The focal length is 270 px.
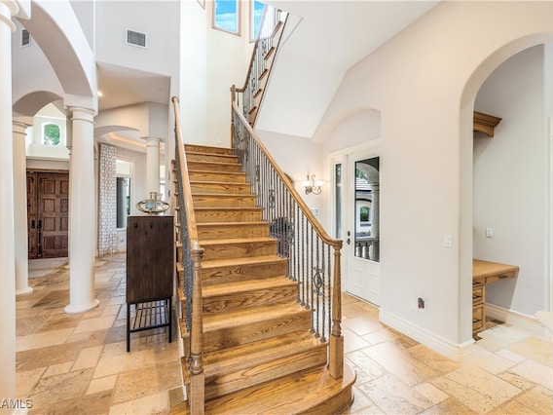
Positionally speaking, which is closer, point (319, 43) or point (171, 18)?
point (319, 43)

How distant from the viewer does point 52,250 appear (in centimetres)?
764

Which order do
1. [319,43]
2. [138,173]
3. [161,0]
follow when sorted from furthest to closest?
[138,173] > [161,0] > [319,43]

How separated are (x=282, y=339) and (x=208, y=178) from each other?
2.50m

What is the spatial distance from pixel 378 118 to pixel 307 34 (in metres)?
1.54

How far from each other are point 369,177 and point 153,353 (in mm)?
3782

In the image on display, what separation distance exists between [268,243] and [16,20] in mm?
4999

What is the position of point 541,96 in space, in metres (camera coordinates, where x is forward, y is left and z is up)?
(3.11, -3.08, 1.28)

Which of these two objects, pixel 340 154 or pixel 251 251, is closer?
pixel 251 251

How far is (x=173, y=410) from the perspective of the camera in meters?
1.73

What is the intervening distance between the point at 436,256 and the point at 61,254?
937 centimetres

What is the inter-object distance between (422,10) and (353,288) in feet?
12.8

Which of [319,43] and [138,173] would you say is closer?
[319,43]

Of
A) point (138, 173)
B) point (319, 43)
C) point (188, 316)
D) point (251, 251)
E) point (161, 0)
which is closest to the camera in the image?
point (188, 316)

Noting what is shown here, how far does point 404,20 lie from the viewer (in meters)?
3.00

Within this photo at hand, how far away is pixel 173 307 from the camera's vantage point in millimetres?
4078

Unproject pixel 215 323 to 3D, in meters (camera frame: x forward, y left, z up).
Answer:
(2.15, 0.49, -0.94)

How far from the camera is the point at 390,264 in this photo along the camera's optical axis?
3.38 m

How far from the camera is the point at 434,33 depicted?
2811 millimetres

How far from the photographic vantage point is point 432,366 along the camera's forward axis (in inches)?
99.4

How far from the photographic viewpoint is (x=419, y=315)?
3.00m

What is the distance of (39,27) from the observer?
2532 mm

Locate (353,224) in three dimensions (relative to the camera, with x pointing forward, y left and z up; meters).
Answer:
(4.55, -1.32, -0.29)
